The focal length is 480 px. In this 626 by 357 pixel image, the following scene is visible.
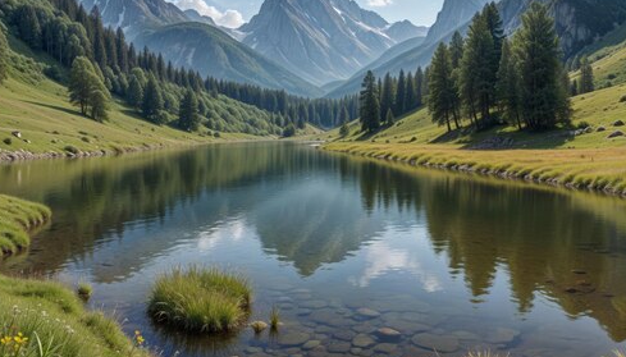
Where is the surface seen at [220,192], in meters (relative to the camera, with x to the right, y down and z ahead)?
(-10.92, 1.65, 57.47)

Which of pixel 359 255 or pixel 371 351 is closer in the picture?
pixel 371 351

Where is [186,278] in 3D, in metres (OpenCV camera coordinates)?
(-5.30, 4.17, 20.41)

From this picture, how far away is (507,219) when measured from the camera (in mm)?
36779

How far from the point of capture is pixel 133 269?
25841 mm

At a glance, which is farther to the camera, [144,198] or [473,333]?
[144,198]

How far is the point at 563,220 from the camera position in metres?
35.6

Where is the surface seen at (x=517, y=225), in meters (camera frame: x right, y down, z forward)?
(14.76, 3.41, 34.66)

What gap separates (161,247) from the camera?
30.9m

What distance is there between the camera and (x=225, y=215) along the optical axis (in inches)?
1689

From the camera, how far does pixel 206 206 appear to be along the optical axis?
47207 mm

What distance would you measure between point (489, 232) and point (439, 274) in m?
10.3

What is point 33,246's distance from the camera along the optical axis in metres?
29.2

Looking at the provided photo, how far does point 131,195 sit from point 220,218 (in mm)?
15676

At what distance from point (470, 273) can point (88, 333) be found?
59.6ft

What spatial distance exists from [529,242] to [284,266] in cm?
1539

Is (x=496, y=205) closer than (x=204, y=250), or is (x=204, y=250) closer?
(x=204, y=250)

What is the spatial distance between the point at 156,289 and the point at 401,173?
5830 cm

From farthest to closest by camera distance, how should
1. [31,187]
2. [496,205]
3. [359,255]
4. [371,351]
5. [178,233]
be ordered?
1. [31,187]
2. [496,205]
3. [178,233]
4. [359,255]
5. [371,351]

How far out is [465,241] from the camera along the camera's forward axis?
3155 cm

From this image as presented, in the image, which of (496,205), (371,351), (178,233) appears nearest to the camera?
(371,351)

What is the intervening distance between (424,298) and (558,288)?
615 cm

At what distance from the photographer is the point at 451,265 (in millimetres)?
26385
